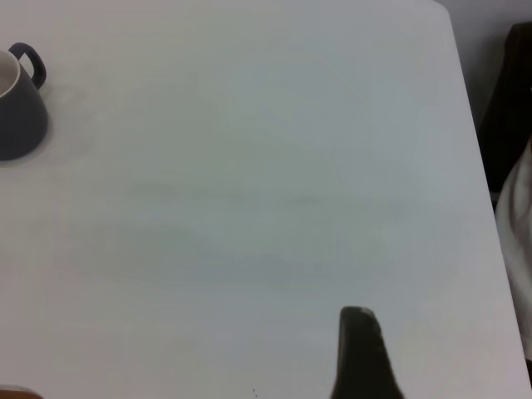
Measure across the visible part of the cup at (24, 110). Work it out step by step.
Physical size ≈ 12.1 cm
Edge pixels: (24, 43), (24, 155)
Apparent size = 155 - 43 = 112 px
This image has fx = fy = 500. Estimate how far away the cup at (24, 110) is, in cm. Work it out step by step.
Depth = focal length × physical size / apparent size = 500 × 12.1 / 112 = 54.0 cm
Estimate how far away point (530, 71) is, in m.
0.747
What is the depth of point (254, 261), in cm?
48.6
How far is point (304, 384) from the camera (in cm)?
43.4
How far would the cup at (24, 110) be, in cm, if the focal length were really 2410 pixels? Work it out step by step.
Depth = focal length × physical size / apparent size = 2410 × 12.1 / 112 = 260.4 cm
